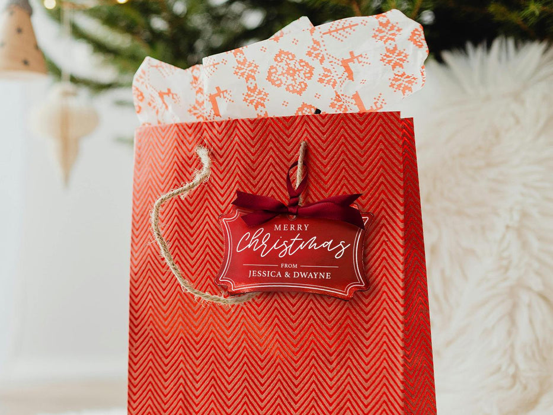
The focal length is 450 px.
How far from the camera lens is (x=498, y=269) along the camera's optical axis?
50cm

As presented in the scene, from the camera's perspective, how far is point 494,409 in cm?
49

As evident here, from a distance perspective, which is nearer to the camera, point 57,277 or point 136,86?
point 136,86

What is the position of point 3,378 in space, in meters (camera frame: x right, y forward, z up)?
(-0.69, 1.13, -0.43)

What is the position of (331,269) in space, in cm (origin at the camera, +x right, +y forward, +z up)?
(4, 36, -5)

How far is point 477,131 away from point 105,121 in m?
1.08

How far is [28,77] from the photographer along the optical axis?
2.29 feet

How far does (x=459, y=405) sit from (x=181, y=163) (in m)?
0.40

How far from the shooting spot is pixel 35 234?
1256 mm

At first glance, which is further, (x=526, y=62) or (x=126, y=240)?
(x=126, y=240)

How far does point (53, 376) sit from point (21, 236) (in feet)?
1.27

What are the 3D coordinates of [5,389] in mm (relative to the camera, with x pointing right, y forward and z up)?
(-630, 1042, -422)

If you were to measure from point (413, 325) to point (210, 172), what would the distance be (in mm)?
216

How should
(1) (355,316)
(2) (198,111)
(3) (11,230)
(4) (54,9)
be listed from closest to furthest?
(1) (355,316) < (2) (198,111) < (4) (54,9) < (3) (11,230)

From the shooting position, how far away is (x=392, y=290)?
14.1 inches

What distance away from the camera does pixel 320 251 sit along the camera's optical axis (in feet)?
1.19

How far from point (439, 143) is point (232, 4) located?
40 cm

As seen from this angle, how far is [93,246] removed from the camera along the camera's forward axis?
128 centimetres

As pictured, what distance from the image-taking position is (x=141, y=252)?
43cm

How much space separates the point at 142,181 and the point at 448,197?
0.35m

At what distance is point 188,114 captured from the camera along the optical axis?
0.45m

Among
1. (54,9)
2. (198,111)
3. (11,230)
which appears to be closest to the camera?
(198,111)

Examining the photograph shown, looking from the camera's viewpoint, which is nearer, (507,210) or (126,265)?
(507,210)
